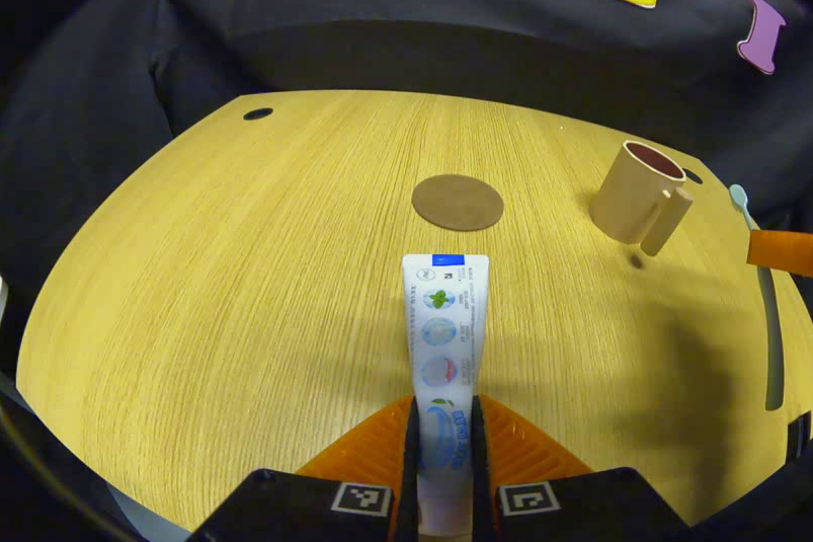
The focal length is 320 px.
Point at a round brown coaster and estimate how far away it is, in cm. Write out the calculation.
Location: (455, 199)
Endpoints: (412, 196), (502, 209)
Size in pixels = sqrt((502 - 412)^2 + (209 - 196)^2) = 91 px
Real size ≈ 9.1 cm
Distance = focal length * real size / size in pixels = 320 * 9.1 / 91 = 32.0 cm
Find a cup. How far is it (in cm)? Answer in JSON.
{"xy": [639, 206], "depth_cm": 27.3}
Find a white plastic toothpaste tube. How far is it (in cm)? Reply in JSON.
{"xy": [445, 280], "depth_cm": 13.1}
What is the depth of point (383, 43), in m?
0.43
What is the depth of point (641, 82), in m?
0.46
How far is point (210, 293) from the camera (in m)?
0.21
